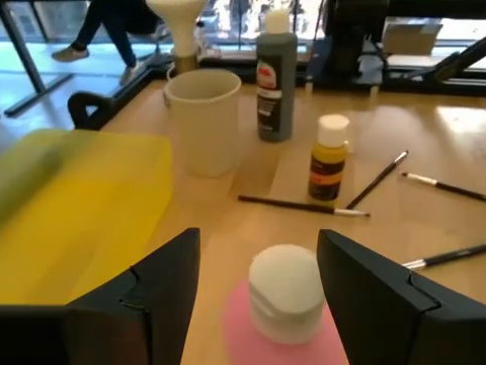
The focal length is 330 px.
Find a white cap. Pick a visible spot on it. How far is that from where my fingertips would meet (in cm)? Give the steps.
Where the fingertips would meet: pixel (258, 243), depth ≈ 11.0 cm
White cap: pixel (333, 122), depth ≈ 30.4 cm
Forward = object depth - fingertip depth = 30.4 - 11.0 = 19.4 cm
Right of the fingertips ≈ 8.8 cm
Down from the fingertips ≈ -7.8 cm
Distance = √(forward² + right² + down²) = √(19.4² + 8.8² + (-7.8)²) = 22.7 cm
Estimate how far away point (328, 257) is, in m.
0.096
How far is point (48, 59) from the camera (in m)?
3.327
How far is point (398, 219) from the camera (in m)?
0.338
